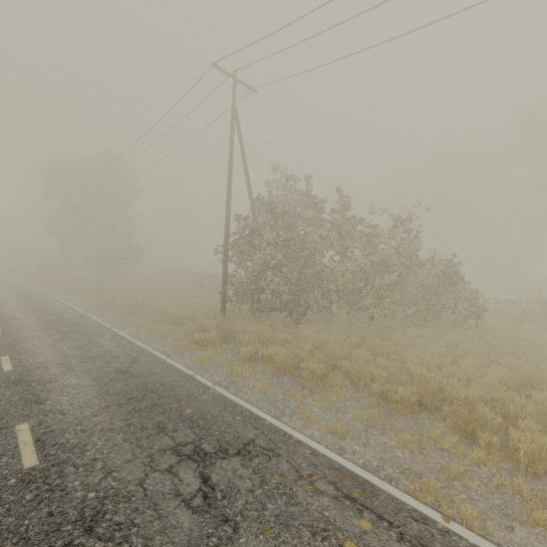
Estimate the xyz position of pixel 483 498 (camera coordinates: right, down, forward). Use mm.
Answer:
(2912, 3127, 4476)

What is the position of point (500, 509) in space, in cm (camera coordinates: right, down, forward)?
(301, 314, 428)

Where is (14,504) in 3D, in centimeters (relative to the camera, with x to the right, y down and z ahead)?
(-314, 281, 385)

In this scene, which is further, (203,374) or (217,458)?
(203,374)

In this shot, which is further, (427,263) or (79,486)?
(427,263)

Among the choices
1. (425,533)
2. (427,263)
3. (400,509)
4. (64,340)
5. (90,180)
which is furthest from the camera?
(90,180)

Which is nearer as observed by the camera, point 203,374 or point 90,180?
point 203,374

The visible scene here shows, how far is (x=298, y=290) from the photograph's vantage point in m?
15.1

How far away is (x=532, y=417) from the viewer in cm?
649

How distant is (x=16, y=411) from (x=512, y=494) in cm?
847

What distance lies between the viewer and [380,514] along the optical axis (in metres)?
3.92

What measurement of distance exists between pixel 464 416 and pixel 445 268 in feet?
28.6

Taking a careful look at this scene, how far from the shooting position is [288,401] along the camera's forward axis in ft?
23.7

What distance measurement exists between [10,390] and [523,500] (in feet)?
31.4

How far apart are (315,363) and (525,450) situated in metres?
4.17

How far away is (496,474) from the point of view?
4.84m

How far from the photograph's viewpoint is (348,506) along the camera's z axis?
402cm

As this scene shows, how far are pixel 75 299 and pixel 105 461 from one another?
66.9 ft

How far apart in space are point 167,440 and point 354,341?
770 centimetres

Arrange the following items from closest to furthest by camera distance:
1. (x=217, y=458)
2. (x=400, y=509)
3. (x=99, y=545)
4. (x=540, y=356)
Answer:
(x=99, y=545)
(x=400, y=509)
(x=217, y=458)
(x=540, y=356)

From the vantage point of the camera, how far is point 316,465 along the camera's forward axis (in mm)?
4827

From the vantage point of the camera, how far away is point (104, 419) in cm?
589

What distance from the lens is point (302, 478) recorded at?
4.50 metres
